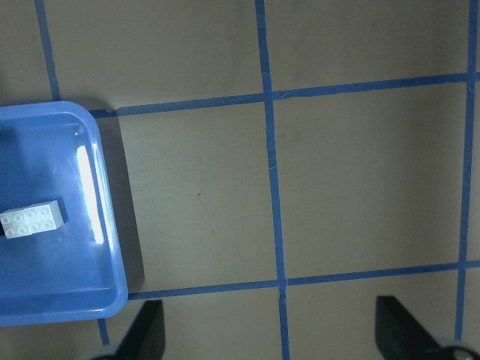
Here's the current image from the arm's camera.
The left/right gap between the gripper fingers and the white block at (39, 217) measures 25.3 cm to the left.
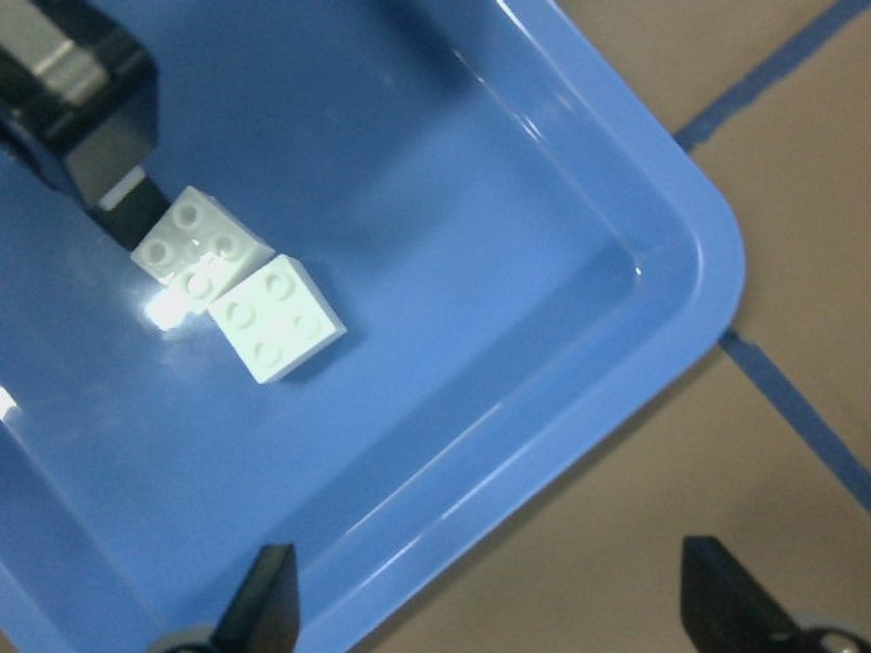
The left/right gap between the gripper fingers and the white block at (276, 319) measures 6.5 cm to the left.
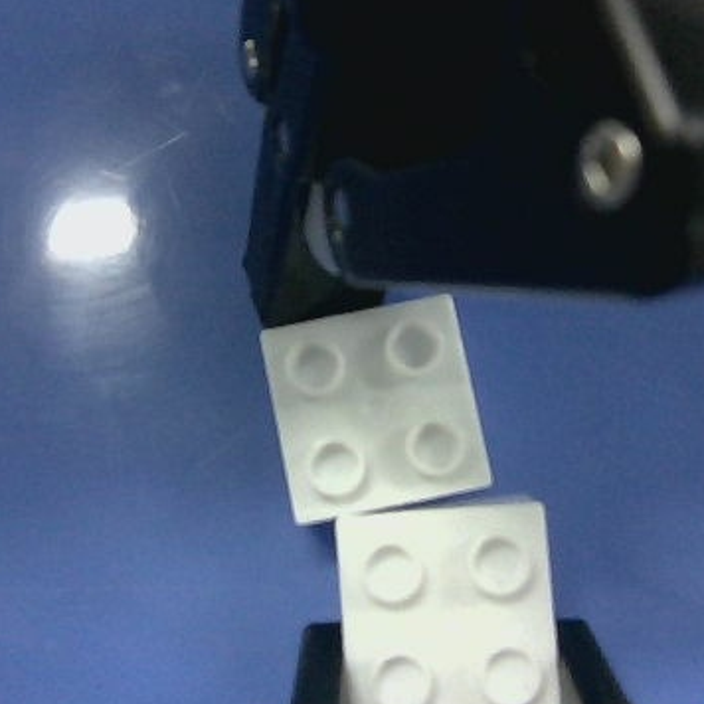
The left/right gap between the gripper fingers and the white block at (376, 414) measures 1.2 cm to the left.
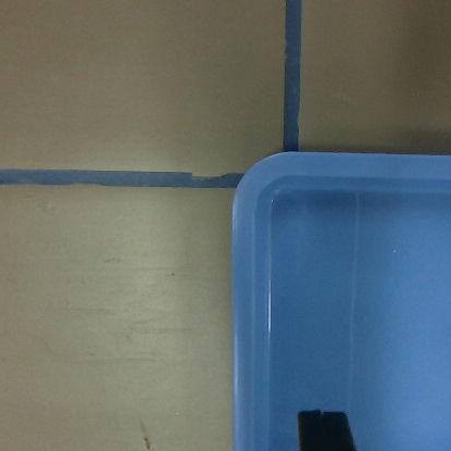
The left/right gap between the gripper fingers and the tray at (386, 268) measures 5.8 cm to the right.
